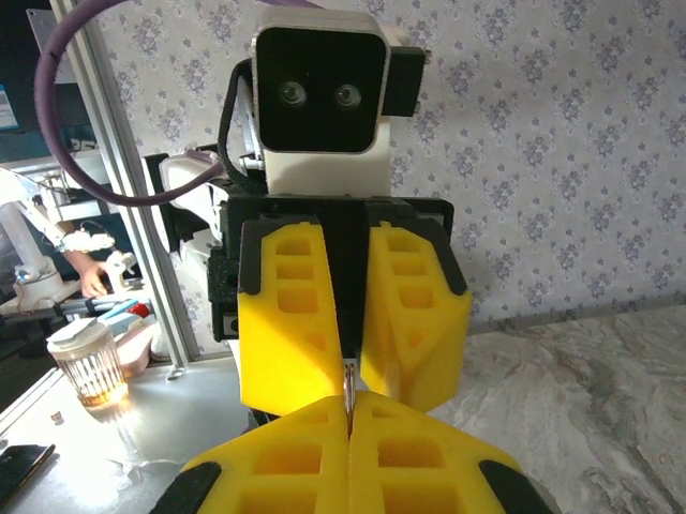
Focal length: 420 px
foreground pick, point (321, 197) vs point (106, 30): point (321, 197)
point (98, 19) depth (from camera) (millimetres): 619
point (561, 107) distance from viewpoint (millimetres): 661
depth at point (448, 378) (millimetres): 114
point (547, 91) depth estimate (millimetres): 653
